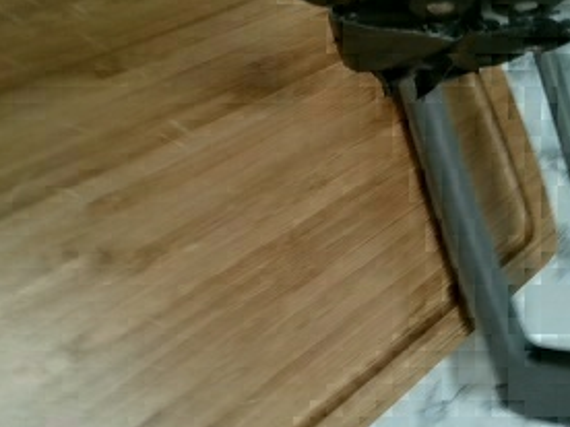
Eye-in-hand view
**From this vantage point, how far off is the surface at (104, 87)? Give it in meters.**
0.227 m

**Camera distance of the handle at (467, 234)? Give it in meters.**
0.276 m

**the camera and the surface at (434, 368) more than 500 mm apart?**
nope

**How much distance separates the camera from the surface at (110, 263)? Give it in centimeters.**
22.0 cm

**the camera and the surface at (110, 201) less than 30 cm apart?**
yep

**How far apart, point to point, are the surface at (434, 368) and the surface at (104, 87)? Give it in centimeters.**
19.5 cm

